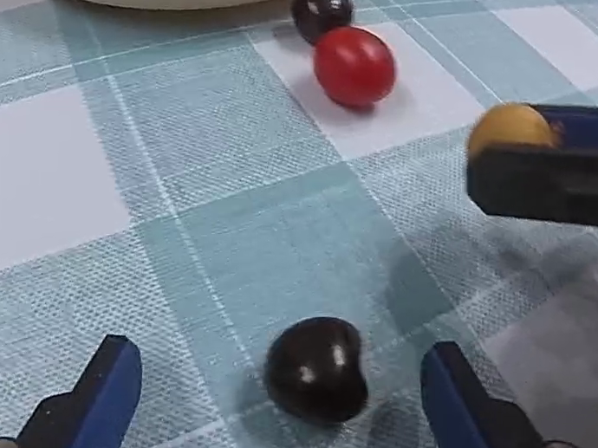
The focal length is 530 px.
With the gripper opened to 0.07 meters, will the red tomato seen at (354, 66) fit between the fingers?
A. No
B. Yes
B
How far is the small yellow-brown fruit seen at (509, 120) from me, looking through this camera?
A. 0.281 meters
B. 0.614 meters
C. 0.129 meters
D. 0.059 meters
C
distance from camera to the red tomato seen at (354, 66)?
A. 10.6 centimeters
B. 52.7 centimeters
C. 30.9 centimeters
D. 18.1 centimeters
D
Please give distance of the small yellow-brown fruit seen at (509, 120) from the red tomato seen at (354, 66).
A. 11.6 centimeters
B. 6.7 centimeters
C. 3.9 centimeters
B
